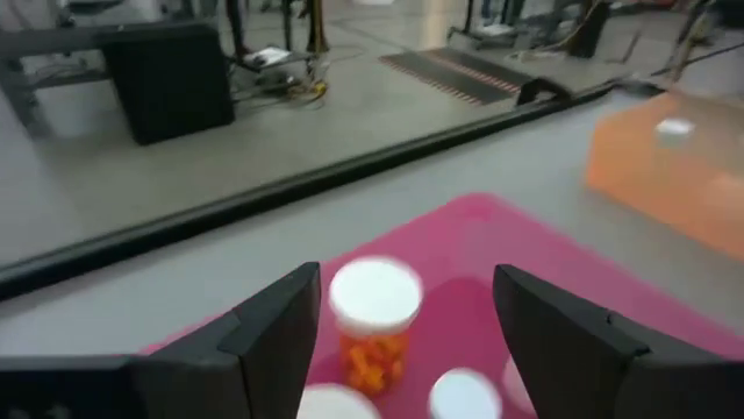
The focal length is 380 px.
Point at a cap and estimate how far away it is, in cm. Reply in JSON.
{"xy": [376, 292], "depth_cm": 18.5}
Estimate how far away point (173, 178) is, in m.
1.927
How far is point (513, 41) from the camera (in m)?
4.109
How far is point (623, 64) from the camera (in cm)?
363.7
